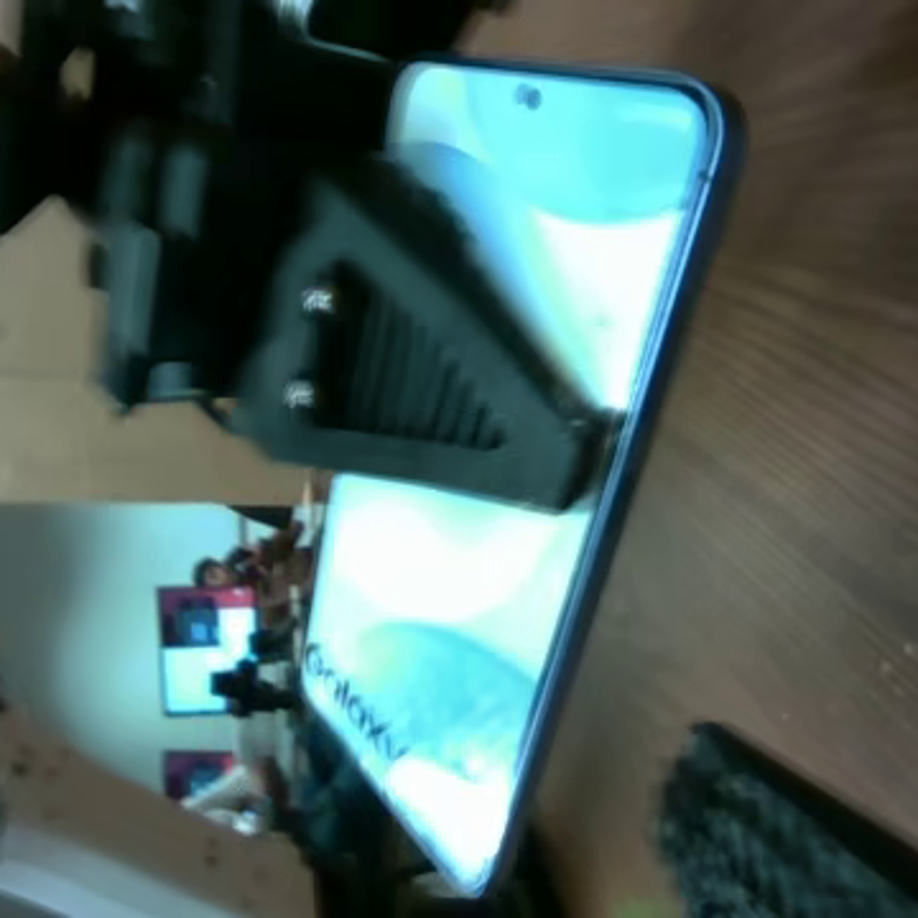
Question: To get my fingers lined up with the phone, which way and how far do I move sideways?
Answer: Just about 3.8 centimeters right.

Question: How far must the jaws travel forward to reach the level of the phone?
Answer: The phone: 7.2 centimeters.

